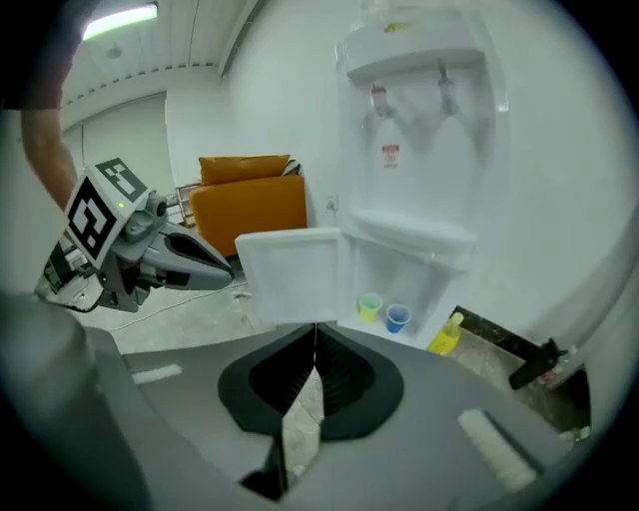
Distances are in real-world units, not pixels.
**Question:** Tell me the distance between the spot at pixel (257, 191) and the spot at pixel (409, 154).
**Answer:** Approx. 75.3 cm

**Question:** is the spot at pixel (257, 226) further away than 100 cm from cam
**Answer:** No

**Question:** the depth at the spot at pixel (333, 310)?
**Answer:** Approx. 54.7 cm

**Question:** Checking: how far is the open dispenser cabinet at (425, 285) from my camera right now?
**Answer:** Approx. 43.7 cm

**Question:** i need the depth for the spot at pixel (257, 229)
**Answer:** Approx. 83.6 cm

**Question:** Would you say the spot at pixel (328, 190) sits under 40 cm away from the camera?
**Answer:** No

